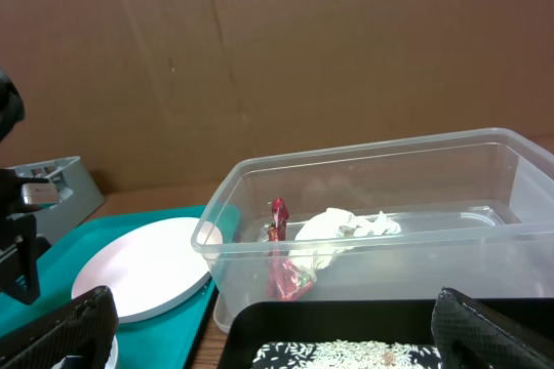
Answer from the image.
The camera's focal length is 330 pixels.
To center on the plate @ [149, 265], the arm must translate left.
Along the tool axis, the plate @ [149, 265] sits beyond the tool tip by 27.6 cm.
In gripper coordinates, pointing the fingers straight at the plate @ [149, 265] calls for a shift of 16.3 cm to the left and 20.7 cm down.
